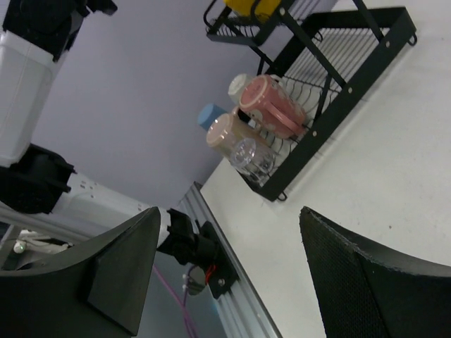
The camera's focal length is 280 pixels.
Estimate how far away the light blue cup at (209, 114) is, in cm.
63.3
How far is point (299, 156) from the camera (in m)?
0.501
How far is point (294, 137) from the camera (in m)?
0.581
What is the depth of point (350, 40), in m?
0.602
